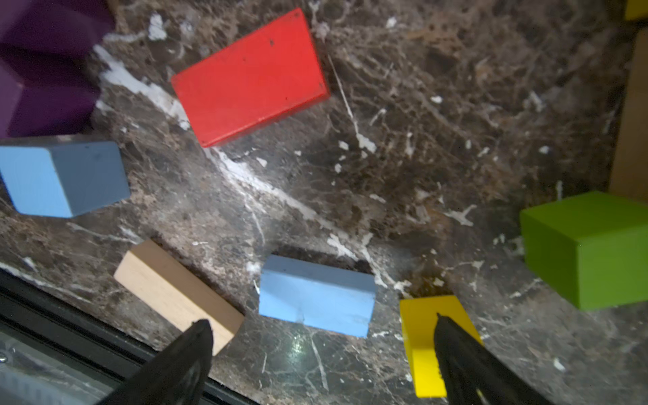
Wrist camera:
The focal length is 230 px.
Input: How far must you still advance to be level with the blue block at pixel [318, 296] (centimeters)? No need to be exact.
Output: 2
